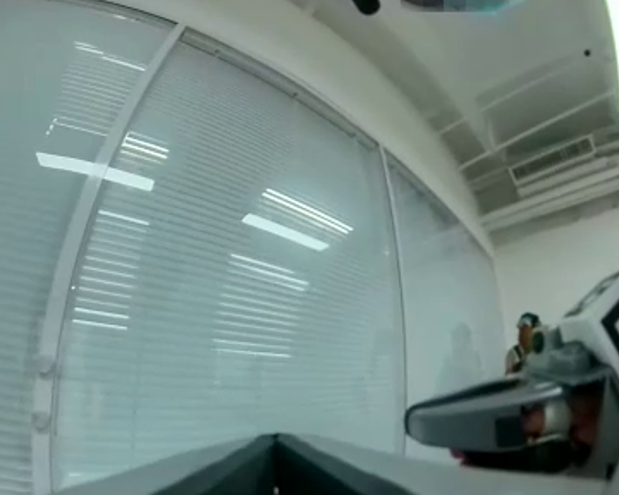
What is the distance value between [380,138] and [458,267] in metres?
1.07

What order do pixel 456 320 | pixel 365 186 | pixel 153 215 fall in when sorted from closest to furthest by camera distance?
pixel 153 215, pixel 365 186, pixel 456 320

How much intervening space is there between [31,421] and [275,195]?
2.790 ft

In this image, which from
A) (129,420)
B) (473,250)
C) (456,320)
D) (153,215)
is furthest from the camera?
(473,250)

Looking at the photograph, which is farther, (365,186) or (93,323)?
(365,186)

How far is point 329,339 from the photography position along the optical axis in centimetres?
77.4

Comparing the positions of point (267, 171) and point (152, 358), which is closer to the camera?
point (152, 358)

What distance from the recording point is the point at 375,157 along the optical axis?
1.54m

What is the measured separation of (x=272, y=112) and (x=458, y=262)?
1.69 metres

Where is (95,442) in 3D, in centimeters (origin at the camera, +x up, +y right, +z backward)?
(-33.5, -37.6, -27.6)

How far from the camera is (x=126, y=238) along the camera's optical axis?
47.7 centimetres

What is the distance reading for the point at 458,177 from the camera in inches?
113.11

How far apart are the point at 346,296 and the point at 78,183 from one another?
2.766 ft

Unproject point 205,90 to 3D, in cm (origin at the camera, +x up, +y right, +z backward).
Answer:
(56.8, -33.5, -83.2)

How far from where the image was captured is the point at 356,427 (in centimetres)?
72.3

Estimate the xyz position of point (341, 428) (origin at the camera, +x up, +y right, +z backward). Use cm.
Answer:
(-54.6, 11.9, -67.8)

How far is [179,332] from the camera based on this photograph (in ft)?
1.57

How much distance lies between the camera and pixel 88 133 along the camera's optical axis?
0.50m

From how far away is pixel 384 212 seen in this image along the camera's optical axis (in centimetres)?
133.5

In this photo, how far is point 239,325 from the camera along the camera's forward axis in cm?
58.3

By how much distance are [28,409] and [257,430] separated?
0.49 metres

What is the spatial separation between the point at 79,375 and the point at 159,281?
0.825 feet

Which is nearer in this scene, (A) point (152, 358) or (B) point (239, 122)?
(A) point (152, 358)
